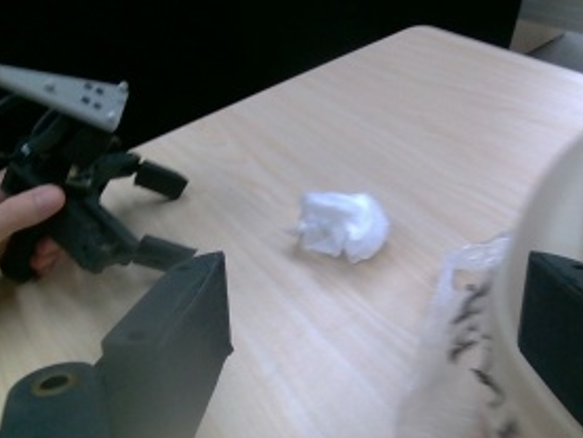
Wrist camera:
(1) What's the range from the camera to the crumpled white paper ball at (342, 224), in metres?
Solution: approx. 0.309 metres
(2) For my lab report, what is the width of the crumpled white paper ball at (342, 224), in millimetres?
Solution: approx. 42 millimetres
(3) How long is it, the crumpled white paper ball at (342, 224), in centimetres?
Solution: approx. 6.1 centimetres
